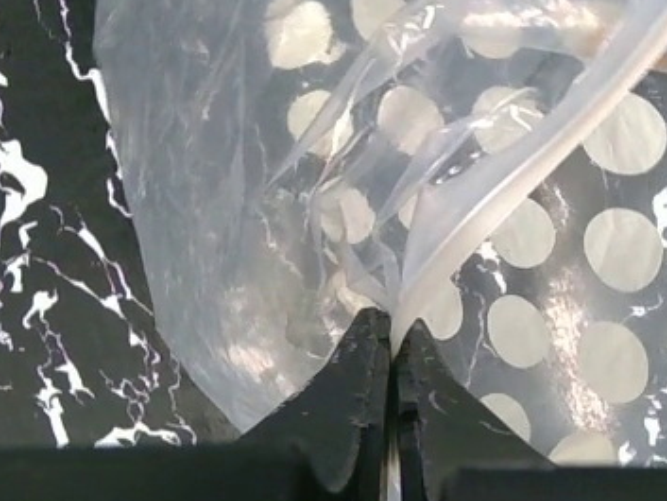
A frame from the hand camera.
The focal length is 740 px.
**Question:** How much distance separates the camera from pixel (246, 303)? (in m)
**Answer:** 0.346 m.

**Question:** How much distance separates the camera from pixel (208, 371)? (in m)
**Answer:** 0.364 m.

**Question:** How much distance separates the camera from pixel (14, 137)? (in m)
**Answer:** 0.362 m.

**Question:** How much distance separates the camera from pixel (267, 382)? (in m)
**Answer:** 0.352 m.

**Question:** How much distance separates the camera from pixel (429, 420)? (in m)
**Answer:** 0.093 m.

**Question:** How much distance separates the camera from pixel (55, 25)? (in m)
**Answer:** 0.353 m.

